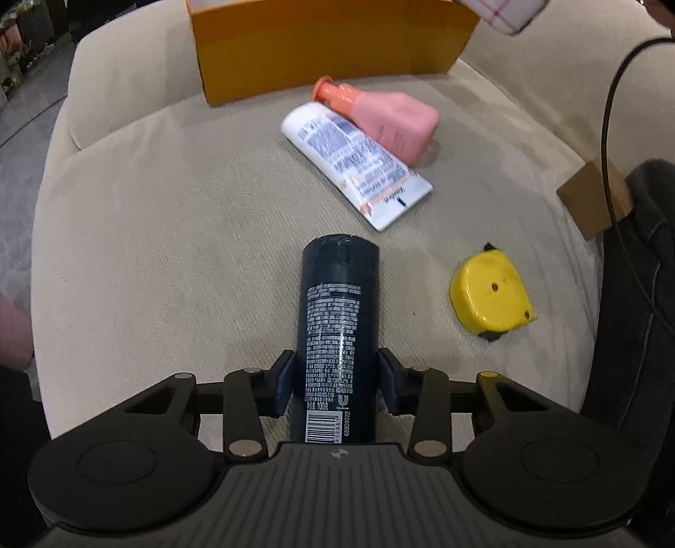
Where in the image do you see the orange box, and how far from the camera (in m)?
[329,47], 0.224 m

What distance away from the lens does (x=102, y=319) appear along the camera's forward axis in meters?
0.15

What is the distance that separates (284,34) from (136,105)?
21.1 cm

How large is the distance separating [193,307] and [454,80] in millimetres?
336

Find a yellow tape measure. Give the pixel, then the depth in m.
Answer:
(490, 302), 0.151 m

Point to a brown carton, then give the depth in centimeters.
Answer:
[591, 202], 19.7 centimeters

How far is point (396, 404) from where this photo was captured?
9.8cm

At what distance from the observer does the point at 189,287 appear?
0.520ft

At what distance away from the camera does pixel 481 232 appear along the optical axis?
0.610 ft

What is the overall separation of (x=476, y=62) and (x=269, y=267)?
454 millimetres

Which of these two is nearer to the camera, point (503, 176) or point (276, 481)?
point (276, 481)

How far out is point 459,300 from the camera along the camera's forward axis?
0.16 metres

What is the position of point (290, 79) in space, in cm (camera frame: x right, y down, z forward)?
(-4.5, -18.8, 24.9)

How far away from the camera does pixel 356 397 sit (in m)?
0.12

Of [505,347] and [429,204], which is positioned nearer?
[505,347]

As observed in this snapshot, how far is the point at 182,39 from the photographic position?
266mm

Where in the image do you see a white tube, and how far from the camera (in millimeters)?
(359,165), 180 millimeters

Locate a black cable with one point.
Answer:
[606, 127]

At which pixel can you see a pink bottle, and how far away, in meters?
[388, 118], 0.184 meters

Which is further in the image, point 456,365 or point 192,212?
point 192,212

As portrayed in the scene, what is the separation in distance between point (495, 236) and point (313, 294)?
128mm

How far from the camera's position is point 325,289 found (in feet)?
0.44

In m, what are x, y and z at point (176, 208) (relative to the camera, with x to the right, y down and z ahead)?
(-0.105, -0.047, 0.181)
